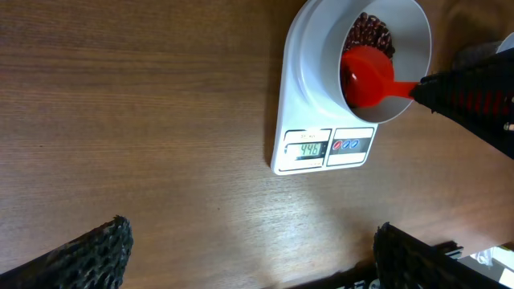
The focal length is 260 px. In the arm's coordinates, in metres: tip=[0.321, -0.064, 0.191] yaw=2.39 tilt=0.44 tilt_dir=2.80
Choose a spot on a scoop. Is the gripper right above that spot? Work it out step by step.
Scoop: at (369, 76)
Where the gripper would land: (181, 126)
Gap right in the picture ~ 0.158 m
Gap up in the picture ~ 0.053 m
Picture right, in the arm's axes = (cos(yaw), sin(yaw)) = (cos(2.39), sin(2.39)) = (-0.731, 0.683)
Picture up, in the arm's axes = (-sin(yaw), cos(yaw)) = (-0.683, -0.731)
Move = gap right * picture right + gap up * picture up = 0.158 * (-0.731, 0.683) + 0.053 * (-0.683, -0.731) = (-0.152, 0.069) m
Target = tip + move = (0.321, -0.064) + (-0.152, 0.069) = (0.169, 0.005) m
Length of the move = sqrt((-0.152)**2 + 0.069**2) = 0.167 m
Lined up (within 0.02 m)? 0.167 >= 0.02, so no
